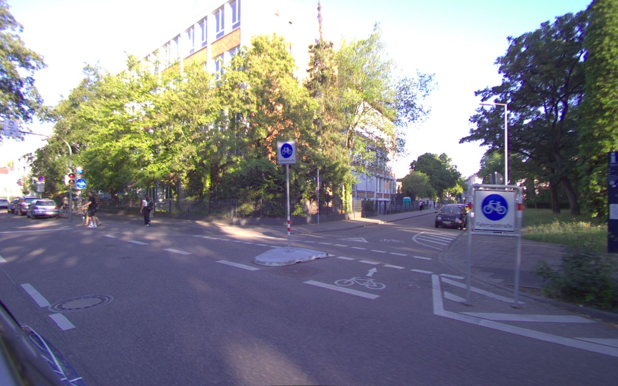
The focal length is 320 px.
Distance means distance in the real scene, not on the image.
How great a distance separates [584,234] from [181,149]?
2179 centimetres

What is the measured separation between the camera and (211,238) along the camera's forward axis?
12881 mm

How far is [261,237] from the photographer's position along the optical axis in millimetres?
13236

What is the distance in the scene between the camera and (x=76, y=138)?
2898cm

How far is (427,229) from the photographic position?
18.7 metres

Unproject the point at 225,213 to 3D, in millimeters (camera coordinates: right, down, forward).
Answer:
(-5060, 1371, 20683)

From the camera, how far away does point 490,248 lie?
10.5 meters

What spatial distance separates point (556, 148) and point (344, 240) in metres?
24.8

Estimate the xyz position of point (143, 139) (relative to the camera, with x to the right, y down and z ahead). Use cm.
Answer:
(-1076, -339, 2148)

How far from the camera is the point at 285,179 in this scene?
1844 cm

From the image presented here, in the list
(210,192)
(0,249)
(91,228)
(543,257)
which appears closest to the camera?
(543,257)

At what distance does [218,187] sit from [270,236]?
867 cm

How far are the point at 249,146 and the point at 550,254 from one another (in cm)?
1726

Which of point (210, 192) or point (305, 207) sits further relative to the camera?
point (210, 192)

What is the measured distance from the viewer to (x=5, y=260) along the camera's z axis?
26.0ft

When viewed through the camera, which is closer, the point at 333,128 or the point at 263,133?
the point at 263,133

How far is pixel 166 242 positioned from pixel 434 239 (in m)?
10.9

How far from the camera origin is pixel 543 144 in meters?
28.1

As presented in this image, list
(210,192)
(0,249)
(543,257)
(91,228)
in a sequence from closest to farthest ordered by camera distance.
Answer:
(543,257)
(0,249)
(91,228)
(210,192)

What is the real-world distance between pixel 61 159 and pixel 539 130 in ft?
140

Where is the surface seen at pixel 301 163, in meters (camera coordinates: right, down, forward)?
(-0.14, -1.59, 18.45)

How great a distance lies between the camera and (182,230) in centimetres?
1547
